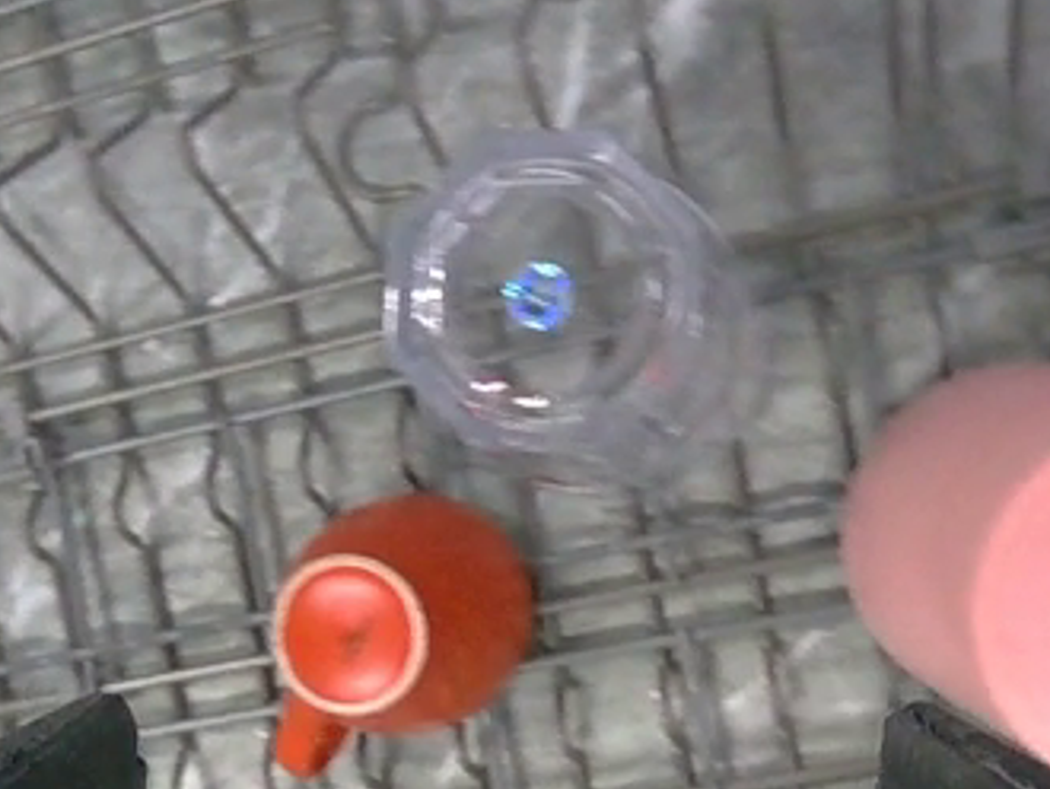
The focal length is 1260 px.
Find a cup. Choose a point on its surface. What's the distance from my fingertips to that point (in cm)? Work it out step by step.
Where the fingertips would meet: pixel (529, 718), depth: about 14.9 cm
Cup: pixel (399, 625), depth: about 29.1 cm
Forward = object depth - fingertip depth = 29.1 - 14.9 = 14.2 cm
Right of the fingertips: about -3.3 cm
Down from the fingertips: about -0.6 cm
Distance = sqrt(forward^2 + right^2 + down^2) = sqrt(14.2^2 + (-3.3)^2 + (-0.6)^2) = 14.6 cm
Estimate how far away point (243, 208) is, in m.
0.360
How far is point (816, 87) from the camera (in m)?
0.329
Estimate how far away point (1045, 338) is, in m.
0.322
